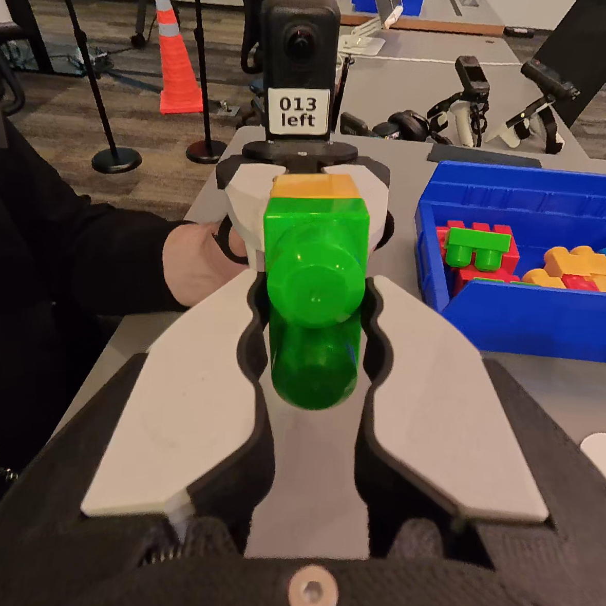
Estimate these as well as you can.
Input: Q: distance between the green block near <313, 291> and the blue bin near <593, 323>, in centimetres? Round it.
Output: It comes to 36 cm.
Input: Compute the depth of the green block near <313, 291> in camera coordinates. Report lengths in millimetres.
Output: Estimated at 108 mm.
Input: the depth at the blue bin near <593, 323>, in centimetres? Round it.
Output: Its depth is about 36 cm.
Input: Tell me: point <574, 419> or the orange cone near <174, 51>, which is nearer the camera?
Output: Point <574, 419> is in front.
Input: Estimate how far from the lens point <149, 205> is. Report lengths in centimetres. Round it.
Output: 195 cm from the camera.
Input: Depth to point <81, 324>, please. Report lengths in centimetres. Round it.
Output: Close to 44 cm.
